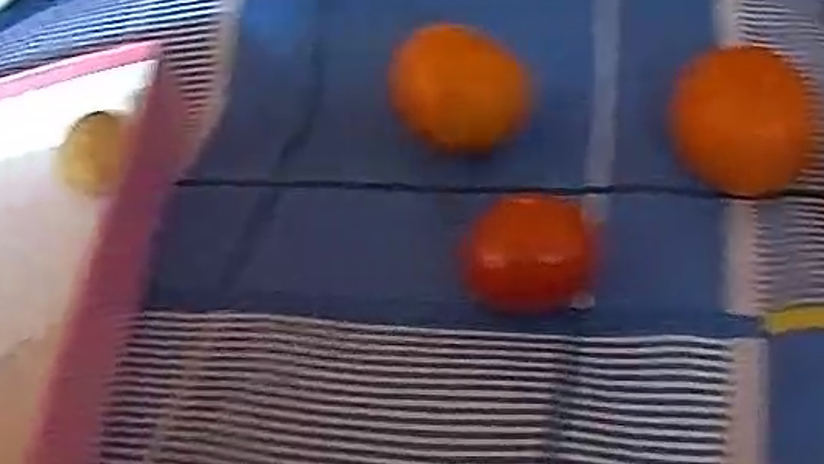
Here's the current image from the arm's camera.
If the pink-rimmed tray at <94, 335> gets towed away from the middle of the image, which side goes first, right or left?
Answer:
left
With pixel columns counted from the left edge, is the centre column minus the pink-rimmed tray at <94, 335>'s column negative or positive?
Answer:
positive
